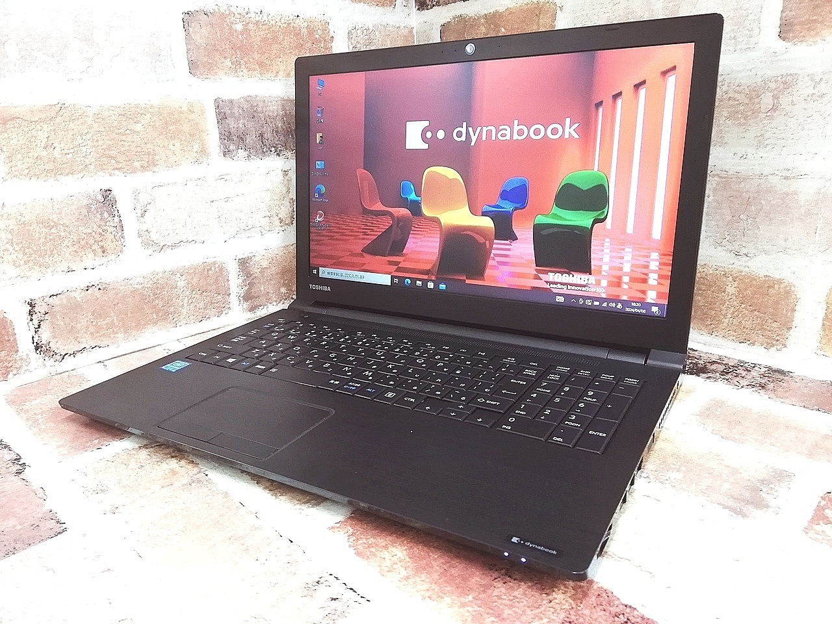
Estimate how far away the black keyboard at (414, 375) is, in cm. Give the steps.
Endpoints: (231, 337), (624, 416)
Physical size ≈ 30.7 cm
Apparent size = sqrt((624 - 231)^2 + (416 - 337)^2) = 401 px
Focal length ≈ 620 px
Depth = focal length * physical size / apparent size = 620 * 30.7 / 401 = 47.5 cm
